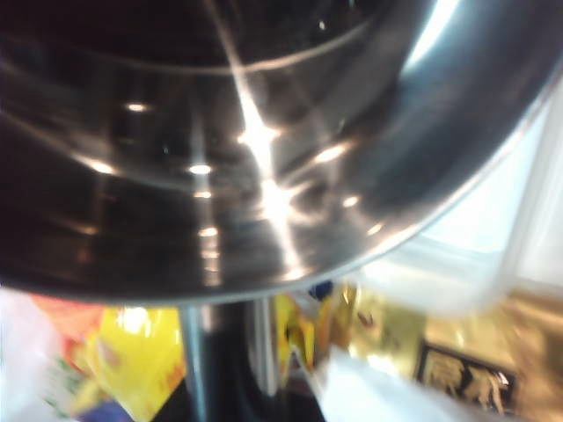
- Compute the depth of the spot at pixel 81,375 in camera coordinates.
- 322 mm
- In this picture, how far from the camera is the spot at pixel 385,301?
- 178 mm
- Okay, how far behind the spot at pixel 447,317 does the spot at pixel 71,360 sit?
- 162 mm
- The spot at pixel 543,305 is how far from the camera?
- 154 mm
